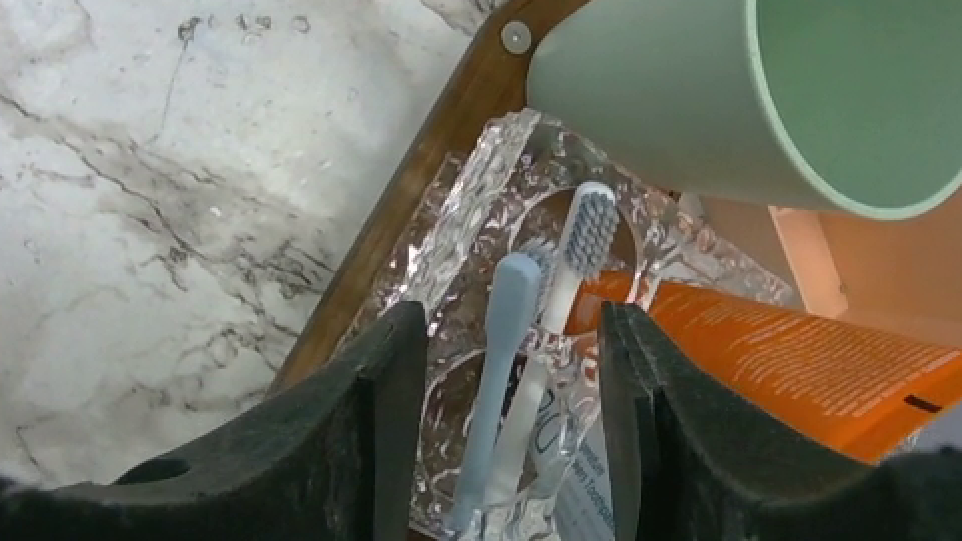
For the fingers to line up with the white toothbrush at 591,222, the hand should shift 0.02 m to the right.
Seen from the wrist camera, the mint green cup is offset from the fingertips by 0.09 m to the right.
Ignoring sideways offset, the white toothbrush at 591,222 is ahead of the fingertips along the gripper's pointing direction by 0.04 m.
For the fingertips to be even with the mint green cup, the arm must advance 0.11 m.
